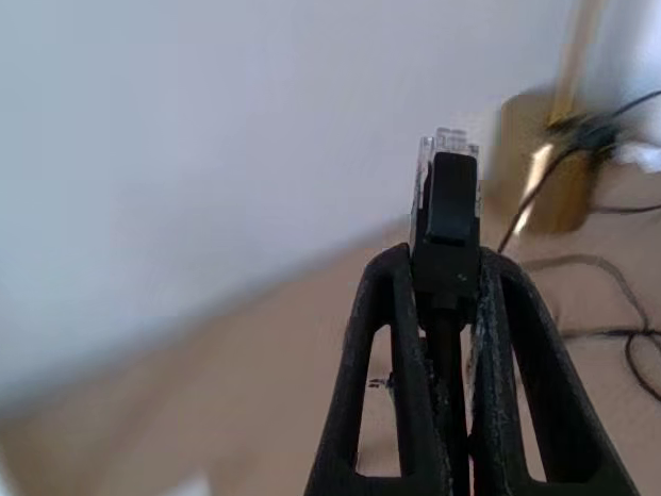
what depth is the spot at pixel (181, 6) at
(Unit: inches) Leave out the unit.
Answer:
18.1
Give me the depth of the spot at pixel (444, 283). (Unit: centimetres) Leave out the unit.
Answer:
11.7
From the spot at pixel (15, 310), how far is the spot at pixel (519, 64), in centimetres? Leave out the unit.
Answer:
52.9
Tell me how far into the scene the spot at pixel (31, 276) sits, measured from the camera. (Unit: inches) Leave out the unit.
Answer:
18.9
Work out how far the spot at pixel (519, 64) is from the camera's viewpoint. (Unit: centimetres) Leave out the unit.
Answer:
72.4
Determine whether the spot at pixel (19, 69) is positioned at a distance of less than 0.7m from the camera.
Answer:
yes
